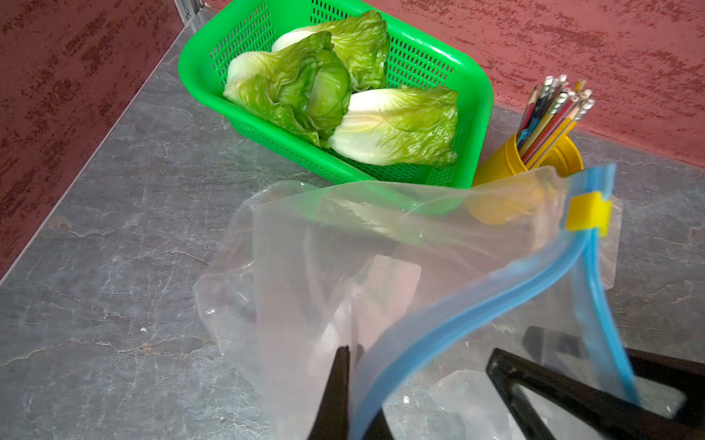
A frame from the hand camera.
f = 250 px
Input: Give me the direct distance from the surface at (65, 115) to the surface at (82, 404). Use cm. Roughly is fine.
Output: 34 cm.
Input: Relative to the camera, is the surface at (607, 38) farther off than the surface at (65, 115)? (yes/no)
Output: Yes.
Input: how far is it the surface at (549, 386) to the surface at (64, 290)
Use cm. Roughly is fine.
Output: 44 cm.
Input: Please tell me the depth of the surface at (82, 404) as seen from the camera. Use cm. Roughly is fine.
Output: 25 cm.
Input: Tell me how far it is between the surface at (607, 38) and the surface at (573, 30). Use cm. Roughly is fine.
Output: 5 cm.
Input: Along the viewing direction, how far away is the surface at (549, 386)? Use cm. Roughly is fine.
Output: 11 cm.
